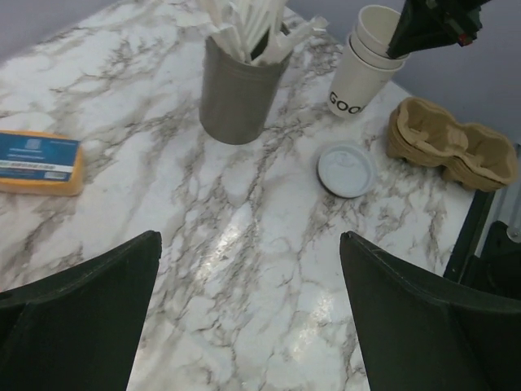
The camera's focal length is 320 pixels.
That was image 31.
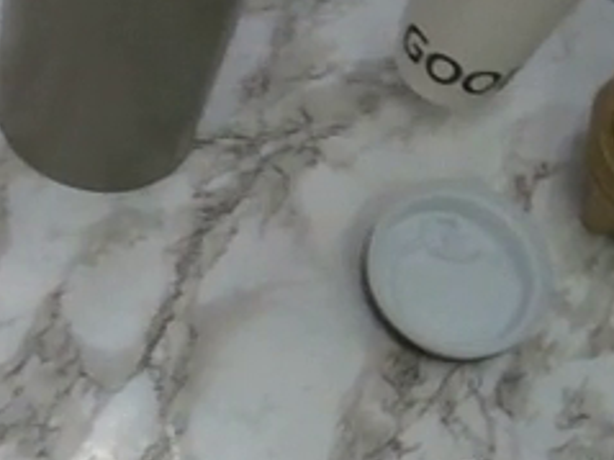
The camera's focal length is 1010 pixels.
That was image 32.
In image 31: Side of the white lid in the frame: right.
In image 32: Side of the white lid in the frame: right.
